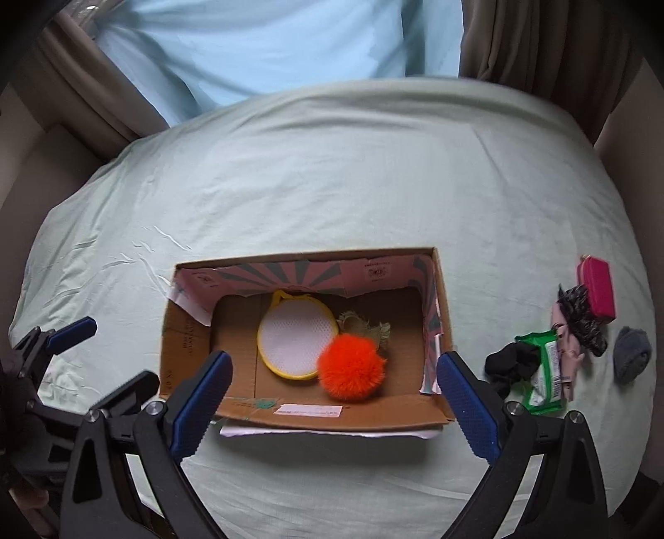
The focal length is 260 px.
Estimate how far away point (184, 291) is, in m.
0.29
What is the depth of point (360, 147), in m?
0.39
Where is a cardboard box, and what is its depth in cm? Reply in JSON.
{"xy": [220, 300], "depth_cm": 34.1}
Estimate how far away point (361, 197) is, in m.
0.36
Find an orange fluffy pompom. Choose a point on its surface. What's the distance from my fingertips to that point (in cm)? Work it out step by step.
Where the fingertips would meet: pixel (332, 351), depth: about 12.9 cm
Orange fluffy pompom: pixel (351, 371), depth: about 23.8 cm
Forward = object depth - fingertip depth = 23.8 - 12.9 = 10.9 cm
Right of the fingertips: about 2.0 cm
Down from the fingertips: about 5.2 cm
Distance = sqrt(forward^2 + right^2 + down^2) = sqrt(10.9^2 + 2.0^2 + 5.2^2) = 12.2 cm
